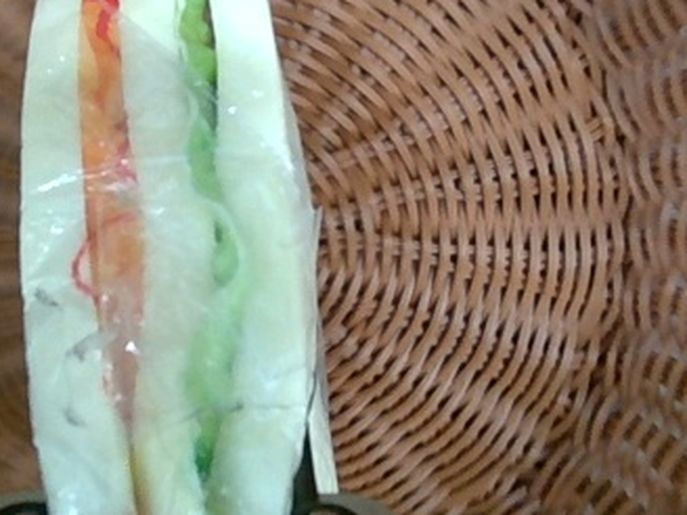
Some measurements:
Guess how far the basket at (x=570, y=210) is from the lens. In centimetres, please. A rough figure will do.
Roughly 23 centimetres.

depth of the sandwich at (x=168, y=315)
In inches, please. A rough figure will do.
Roughly 5 inches.

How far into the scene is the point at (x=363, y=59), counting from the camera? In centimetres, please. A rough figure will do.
Roughly 22 centimetres.

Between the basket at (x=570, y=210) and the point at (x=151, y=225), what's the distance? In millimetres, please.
Roughly 141 millimetres.

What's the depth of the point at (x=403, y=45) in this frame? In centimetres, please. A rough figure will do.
Roughly 22 centimetres.

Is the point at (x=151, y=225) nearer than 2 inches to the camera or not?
Nope.

